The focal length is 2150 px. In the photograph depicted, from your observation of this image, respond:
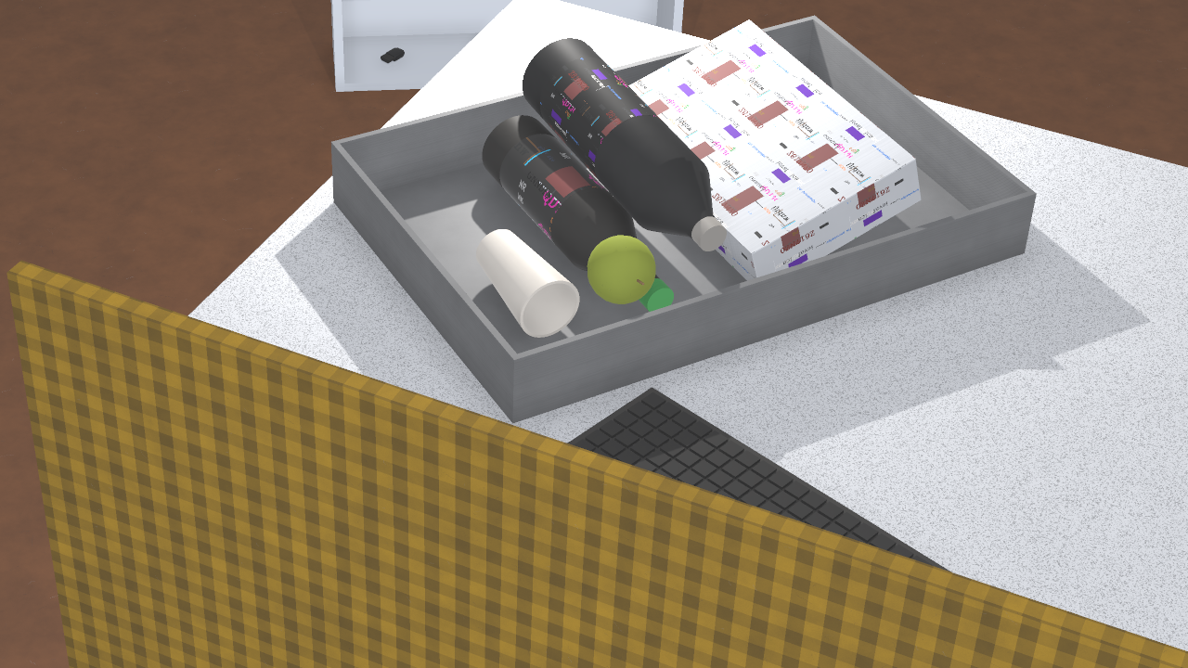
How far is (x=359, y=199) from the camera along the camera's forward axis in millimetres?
2179

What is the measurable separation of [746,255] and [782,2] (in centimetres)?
227.7

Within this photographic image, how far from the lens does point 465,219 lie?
2.233m

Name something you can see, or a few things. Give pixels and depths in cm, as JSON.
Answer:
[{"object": "box", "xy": [779, 151], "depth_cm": 220.4}]

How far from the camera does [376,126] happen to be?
153.31 inches

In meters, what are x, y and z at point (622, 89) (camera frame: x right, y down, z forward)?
(0.029, -0.248, 2.181)

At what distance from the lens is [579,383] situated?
78.72 inches

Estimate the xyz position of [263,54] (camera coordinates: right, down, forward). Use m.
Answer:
(-0.627, -0.530, 4.076)

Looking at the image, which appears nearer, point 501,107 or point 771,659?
point 771,659

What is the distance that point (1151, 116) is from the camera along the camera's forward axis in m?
4.030

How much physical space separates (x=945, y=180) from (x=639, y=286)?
0.447m

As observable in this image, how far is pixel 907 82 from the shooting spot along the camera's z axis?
4.092 m

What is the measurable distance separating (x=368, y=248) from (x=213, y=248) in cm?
144.9

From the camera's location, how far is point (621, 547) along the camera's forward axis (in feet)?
5.492

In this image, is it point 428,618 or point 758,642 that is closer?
point 758,642

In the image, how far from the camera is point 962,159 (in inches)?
89.35

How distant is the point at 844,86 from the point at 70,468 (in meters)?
0.990
